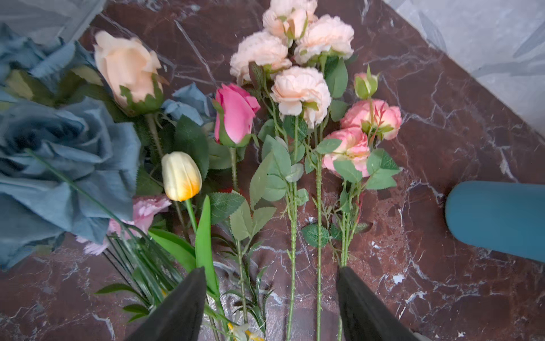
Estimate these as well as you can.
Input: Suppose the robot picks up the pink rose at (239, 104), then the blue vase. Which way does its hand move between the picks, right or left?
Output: right
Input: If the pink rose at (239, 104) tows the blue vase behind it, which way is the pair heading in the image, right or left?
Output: left
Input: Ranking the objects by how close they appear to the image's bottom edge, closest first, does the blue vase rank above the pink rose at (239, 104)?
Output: yes
